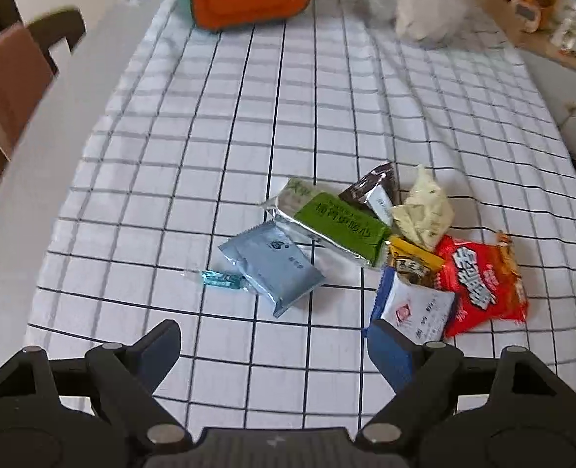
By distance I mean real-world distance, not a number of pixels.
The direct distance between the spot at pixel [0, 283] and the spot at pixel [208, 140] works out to 27.4 cm.
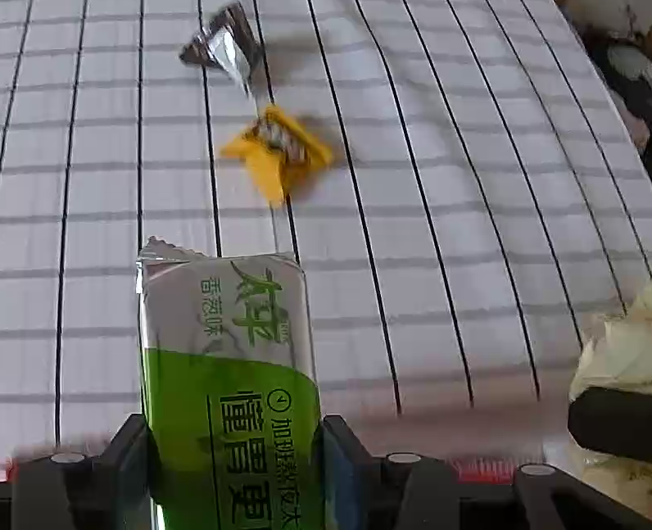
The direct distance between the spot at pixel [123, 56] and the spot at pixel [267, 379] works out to 35.8 cm.
